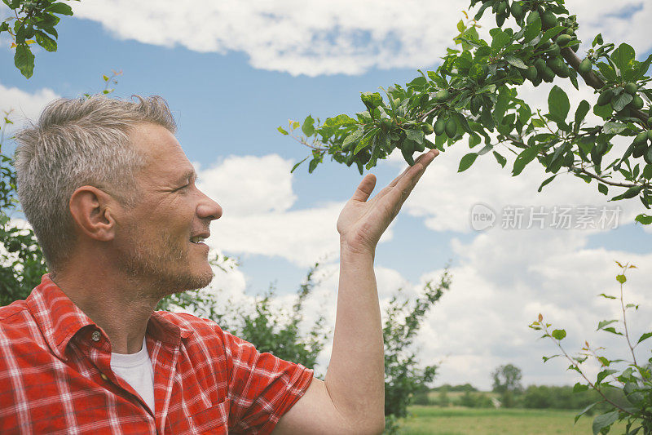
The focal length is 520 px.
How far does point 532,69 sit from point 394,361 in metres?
4.46

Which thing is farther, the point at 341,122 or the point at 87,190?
the point at 341,122

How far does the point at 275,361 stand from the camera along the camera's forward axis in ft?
6.64

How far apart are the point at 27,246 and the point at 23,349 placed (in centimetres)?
312

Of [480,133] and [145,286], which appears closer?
[145,286]

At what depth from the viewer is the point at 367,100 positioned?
1.74 m

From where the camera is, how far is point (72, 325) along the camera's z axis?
1.56 m

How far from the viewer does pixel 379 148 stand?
72.9 inches

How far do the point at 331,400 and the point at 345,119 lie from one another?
106 cm

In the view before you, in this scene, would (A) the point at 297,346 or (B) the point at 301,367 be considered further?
(A) the point at 297,346

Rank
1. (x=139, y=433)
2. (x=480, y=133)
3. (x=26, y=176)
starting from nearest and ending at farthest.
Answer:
(x=139, y=433) < (x=26, y=176) < (x=480, y=133)

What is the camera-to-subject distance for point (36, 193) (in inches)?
71.0

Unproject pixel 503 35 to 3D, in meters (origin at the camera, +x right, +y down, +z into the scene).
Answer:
(0.61, -0.62, 1.77)

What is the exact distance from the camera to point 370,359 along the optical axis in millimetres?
1797

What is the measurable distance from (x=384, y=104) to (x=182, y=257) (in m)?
0.89

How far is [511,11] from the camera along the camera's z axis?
208 cm

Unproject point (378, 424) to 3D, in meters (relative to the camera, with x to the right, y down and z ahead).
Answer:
(0.19, 0.74, 1.84)

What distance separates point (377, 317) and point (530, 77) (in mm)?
1052

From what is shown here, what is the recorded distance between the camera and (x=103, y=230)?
171 centimetres

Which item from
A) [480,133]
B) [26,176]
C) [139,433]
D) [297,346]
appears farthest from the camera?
[297,346]

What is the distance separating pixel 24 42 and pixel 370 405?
246 cm

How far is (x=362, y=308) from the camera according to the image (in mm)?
1803

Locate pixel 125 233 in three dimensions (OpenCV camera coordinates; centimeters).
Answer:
(-68, 5, 174)
